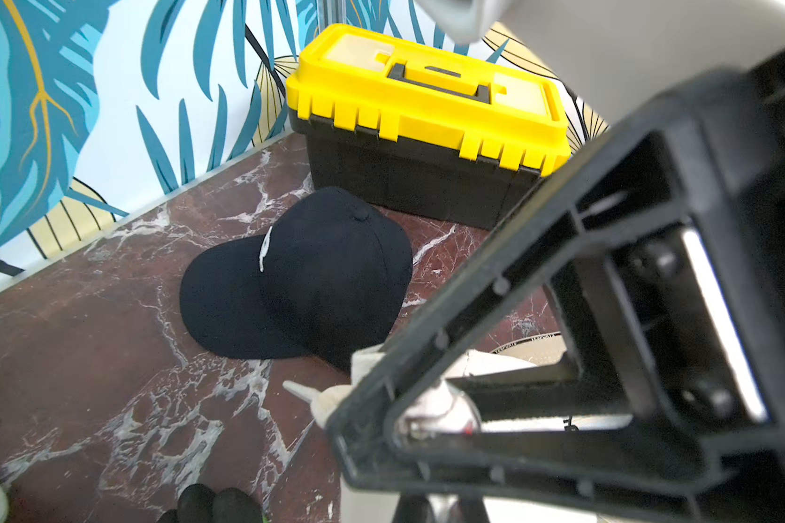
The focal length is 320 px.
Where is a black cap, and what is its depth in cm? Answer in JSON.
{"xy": [301, 276], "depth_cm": 29.3}
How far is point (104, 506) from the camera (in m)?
0.24
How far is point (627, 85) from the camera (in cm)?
7.8
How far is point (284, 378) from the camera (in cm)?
32.2
